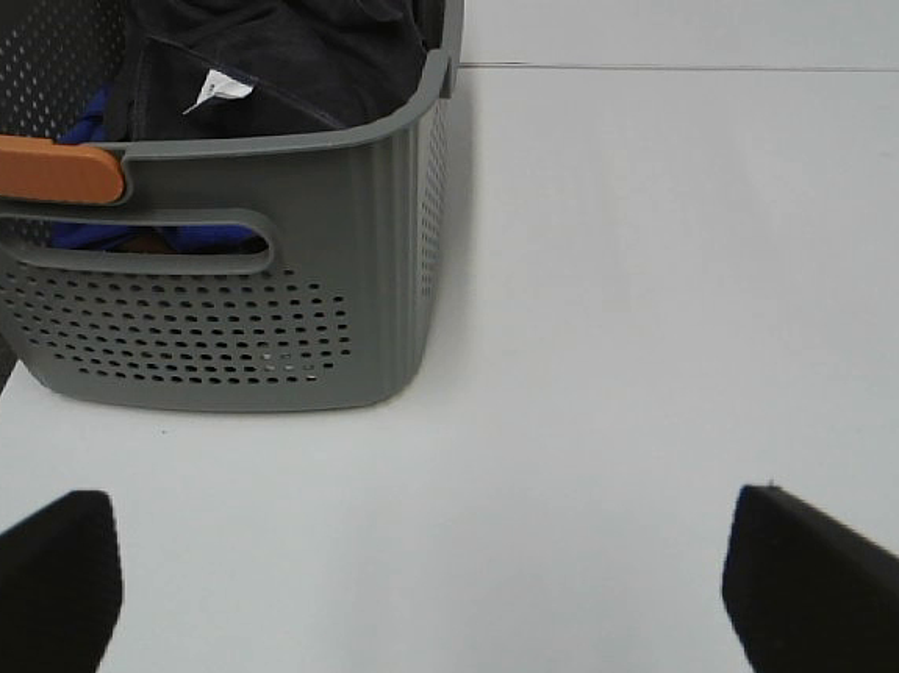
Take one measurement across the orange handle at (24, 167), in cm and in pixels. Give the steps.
True span: about 2.5 cm
Edge pixels: (21, 198), (27, 137)
Span in the image = sqrt((27 - 21)^2 + (198 - 137)^2) = 61 px
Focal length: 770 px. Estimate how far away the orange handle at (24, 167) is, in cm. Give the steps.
Depth = focal length * true span / span in the image = 770 * 2.5 / 61 = 31.6 cm
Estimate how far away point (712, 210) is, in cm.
56.5
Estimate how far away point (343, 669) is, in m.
0.355
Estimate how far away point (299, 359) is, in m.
0.405
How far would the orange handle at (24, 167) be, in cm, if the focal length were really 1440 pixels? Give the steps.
Depth = focal length * true span / span in the image = 1440 * 2.5 / 61 = 59.0 cm
